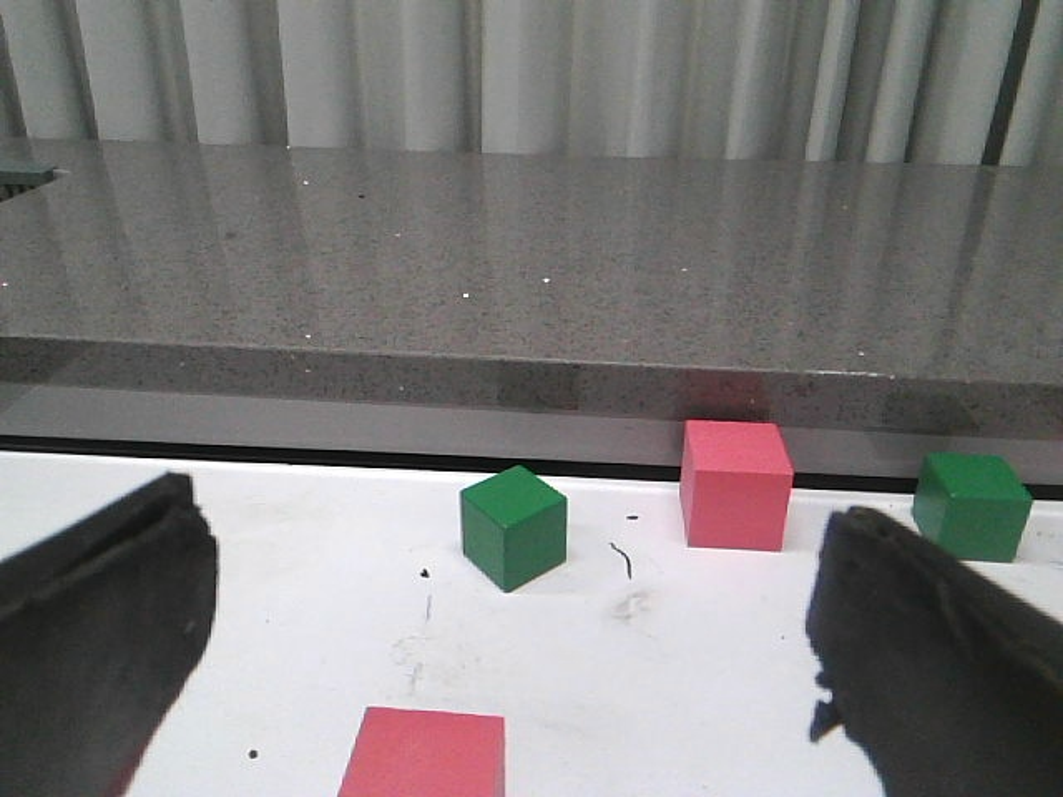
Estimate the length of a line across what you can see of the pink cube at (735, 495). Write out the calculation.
Actual size: about 8.1 cm
Opposite edges: (733, 547), (739, 422)
Size in the image = sqrt((739 - 733)^2 + (547 - 422)^2) = 125 px
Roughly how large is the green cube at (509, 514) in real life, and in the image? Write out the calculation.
Actual size: about 6.6 cm
Opposite edges: (490, 476), (539, 574)
Size in the image = sqrt((539 - 490)^2 + (574 - 476)^2) = 110 px
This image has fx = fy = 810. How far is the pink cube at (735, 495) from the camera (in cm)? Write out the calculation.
Depth = focal length * actual size / size in the image = 810 * 8.1 / 125 = 52.5 cm
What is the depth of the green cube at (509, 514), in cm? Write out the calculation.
Depth = focal length * actual size / size in the image = 810 * 6.6 / 110 = 48.6 cm
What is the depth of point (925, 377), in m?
0.535
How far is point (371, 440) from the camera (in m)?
0.603
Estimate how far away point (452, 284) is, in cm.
67.8
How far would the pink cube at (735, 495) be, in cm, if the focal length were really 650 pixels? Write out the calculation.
Depth = focal length * actual size / size in the image = 650 * 8.1 / 125 = 42.1 cm
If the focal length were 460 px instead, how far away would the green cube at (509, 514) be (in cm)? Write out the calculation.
Depth = focal length * actual size / size in the image = 460 * 6.6 / 110 = 27.6 cm
